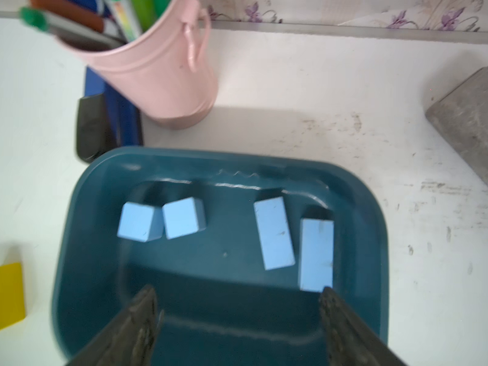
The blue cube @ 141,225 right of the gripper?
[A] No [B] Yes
[A]
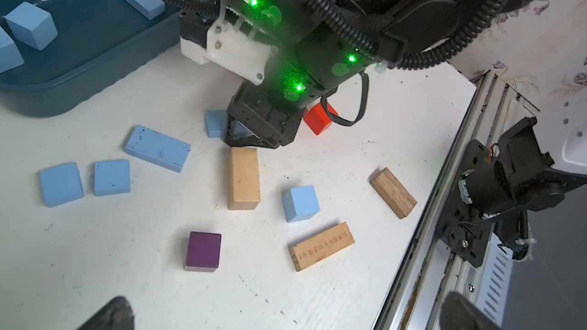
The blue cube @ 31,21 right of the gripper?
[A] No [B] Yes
[A]
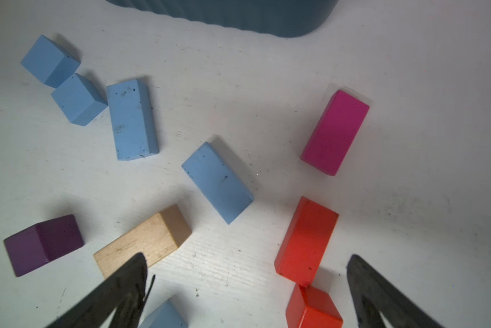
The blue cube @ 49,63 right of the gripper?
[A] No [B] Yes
[A]
